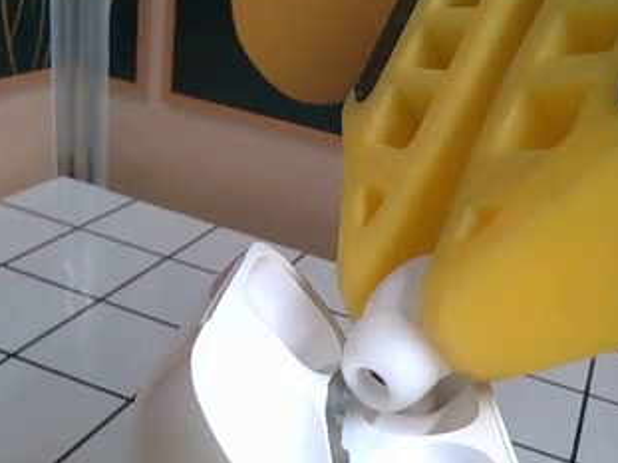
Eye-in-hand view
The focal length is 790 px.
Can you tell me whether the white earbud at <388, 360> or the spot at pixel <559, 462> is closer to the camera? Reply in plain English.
Closer: the white earbud at <388, 360>
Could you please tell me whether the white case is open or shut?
It is open.
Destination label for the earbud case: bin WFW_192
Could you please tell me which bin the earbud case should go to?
Bin WFW_192
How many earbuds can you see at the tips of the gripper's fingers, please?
There is one earbud at the tips of the fingers.
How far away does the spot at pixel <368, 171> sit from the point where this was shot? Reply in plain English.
About 4.5 inches.
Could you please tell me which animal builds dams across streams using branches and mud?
The beaver
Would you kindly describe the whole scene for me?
Yellow gripper fingers are at a white earbud, right by an open white case. Below is a white tiled surface with dark grid lines. In the background there is a pale pinkish-beige wall with dark panels, and a clear, upright object stands at the left.
